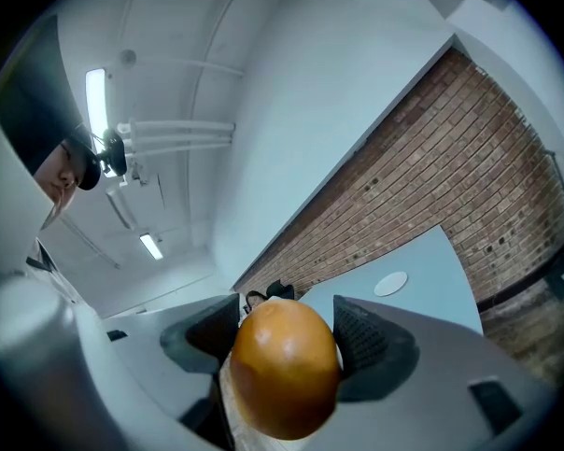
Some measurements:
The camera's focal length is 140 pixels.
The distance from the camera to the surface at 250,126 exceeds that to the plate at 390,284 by 80cm.
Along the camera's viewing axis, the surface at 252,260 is 200cm out.
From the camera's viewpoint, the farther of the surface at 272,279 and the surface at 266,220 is the surface at 272,279.
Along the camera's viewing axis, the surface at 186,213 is 280cm out.
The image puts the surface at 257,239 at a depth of 174cm.
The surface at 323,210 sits 111cm from the camera.
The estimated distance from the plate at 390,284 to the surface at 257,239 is 148cm.
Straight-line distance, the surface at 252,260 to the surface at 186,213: 203cm.
